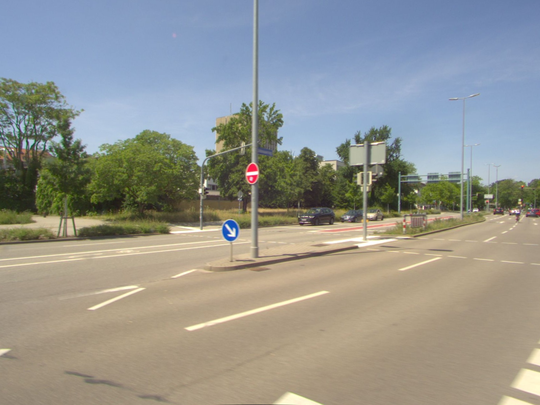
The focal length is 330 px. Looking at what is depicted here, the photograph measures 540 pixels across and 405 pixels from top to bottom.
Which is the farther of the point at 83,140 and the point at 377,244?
the point at 83,140

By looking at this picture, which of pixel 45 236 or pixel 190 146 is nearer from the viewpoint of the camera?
pixel 45 236

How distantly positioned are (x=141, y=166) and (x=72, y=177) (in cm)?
836

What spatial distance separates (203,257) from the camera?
11080 millimetres

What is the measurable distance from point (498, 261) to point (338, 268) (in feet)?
16.9

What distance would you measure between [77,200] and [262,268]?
3197 centimetres

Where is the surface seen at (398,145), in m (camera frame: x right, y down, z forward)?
(28.31, -12.01, 74.73)

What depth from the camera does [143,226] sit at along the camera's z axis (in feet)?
69.3

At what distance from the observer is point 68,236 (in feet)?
59.4

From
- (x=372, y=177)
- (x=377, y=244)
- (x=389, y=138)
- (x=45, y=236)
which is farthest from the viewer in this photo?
(x=389, y=138)

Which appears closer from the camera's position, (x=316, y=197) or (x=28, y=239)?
(x=28, y=239)

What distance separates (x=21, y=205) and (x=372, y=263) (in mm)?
47862

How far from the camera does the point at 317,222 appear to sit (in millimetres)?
31220

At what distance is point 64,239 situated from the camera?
17.4 m

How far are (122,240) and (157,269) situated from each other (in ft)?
33.5

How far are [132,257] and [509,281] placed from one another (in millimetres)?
10409

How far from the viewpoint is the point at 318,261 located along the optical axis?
988 cm

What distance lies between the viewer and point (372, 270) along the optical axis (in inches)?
332

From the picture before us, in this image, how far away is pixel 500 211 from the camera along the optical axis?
74696 mm

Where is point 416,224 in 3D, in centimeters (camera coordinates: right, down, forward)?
(869, 127, 2007)

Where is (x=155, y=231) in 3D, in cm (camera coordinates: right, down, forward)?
(-783, 190, 2218)

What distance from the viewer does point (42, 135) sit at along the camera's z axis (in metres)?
43.8

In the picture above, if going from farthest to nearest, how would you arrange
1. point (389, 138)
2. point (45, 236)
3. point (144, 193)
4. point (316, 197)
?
point (389, 138) → point (316, 197) → point (144, 193) → point (45, 236)
